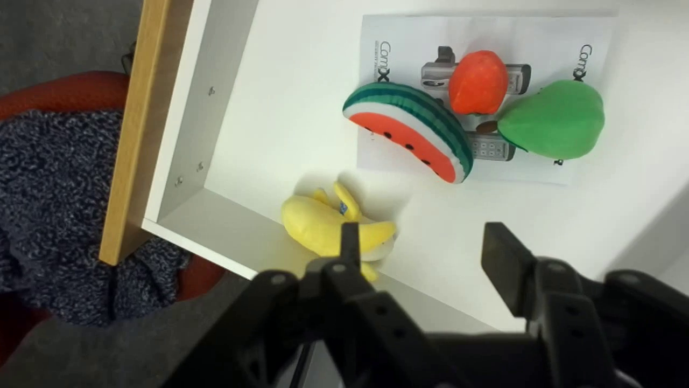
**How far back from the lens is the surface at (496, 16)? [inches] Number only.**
13.8

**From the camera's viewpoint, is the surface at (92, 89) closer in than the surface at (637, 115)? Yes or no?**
No.

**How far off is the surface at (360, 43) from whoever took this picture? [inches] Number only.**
15.1

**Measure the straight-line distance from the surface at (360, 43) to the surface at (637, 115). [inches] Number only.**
10.3

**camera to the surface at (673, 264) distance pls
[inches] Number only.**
14.6

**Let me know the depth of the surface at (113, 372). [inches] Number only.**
70.4

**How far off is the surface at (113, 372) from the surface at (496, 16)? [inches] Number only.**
82.6

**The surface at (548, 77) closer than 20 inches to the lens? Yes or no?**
Yes.

